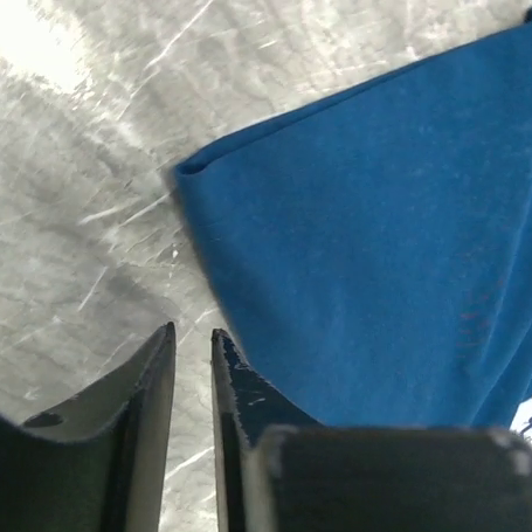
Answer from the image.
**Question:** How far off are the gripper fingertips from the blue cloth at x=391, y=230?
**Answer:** Distance is 12.9 cm.

